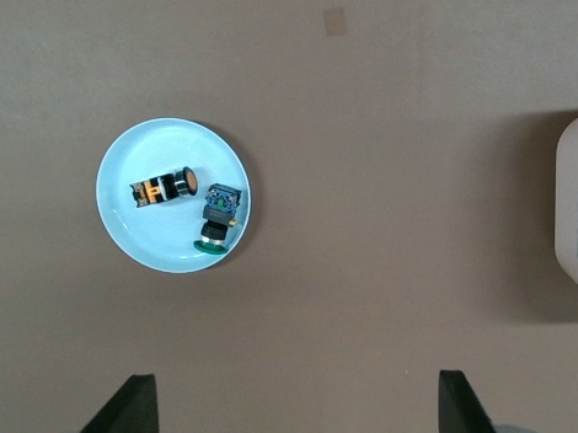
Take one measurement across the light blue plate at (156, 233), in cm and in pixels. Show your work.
True span ≈ 18.4 cm
Opposite edges: (121, 248), (225, 143)
Apparent span = √((225 - 121)² + (248 - 143)²) = 148 px
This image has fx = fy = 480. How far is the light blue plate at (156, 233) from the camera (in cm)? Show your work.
Depth = focal length × true span / apparent span = 480 × 18.4 / 148 = 59.7 cm
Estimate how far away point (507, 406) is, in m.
0.605
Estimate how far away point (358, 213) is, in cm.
57.0
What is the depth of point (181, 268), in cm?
57.6
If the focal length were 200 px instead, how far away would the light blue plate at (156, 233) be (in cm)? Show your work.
Depth = focal length × true span / apparent span = 200 × 18.4 / 148 = 24.9 cm
